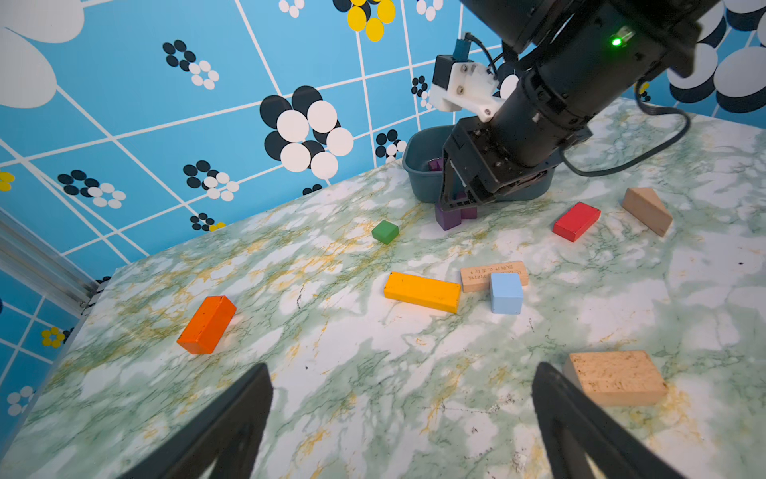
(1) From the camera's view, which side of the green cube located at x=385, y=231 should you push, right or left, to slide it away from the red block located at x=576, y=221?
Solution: right
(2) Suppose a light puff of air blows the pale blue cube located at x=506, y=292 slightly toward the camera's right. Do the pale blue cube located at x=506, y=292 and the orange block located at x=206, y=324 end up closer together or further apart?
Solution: further apart
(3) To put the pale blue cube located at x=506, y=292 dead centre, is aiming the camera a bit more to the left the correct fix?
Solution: no
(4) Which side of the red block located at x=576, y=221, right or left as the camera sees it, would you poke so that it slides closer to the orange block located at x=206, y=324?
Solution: right
